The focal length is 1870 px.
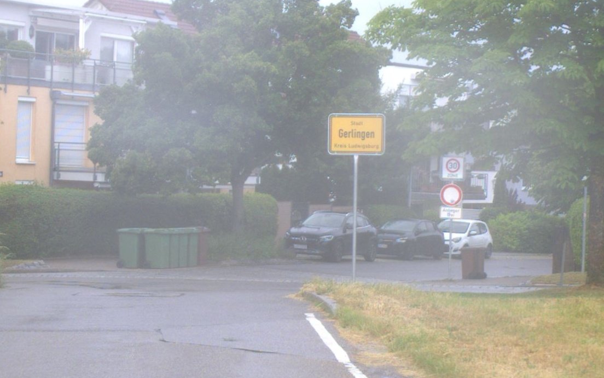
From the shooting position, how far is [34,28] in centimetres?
6624

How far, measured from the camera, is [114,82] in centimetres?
6523

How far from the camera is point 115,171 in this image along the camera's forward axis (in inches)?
2441

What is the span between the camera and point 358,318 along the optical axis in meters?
20.5

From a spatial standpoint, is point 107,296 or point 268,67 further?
point 268,67

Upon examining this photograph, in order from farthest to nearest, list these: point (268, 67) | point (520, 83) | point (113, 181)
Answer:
point (113, 181), point (268, 67), point (520, 83)

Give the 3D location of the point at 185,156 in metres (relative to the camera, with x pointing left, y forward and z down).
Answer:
(3.22, 51.89, -0.90)

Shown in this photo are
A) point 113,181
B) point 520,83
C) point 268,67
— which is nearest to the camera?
point 520,83

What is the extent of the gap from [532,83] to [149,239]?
2225 centimetres

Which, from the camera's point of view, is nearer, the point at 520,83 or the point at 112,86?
the point at 520,83

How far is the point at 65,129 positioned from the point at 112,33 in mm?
8152

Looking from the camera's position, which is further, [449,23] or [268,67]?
[268,67]

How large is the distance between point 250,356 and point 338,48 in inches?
1567

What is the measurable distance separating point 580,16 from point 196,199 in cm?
2916

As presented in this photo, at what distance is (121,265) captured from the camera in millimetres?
50130

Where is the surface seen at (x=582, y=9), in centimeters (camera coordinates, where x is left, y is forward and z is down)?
(-456, 3057, -289)

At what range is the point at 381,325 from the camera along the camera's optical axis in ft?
63.9

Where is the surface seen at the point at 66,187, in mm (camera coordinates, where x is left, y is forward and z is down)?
(6955, 55151, -64)

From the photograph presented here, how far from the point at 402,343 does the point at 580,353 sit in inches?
75.4

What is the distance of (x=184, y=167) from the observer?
52272mm

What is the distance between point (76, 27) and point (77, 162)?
7319 mm

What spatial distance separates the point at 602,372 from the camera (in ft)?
48.4

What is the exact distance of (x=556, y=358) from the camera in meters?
16.0
